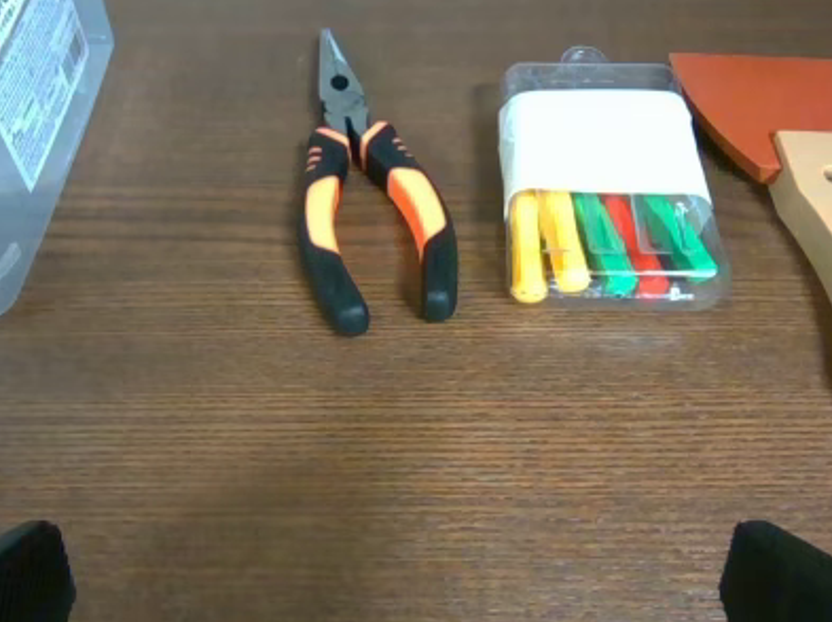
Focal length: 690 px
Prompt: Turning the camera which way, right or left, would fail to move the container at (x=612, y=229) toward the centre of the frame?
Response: left

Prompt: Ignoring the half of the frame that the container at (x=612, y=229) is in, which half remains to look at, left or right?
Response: left

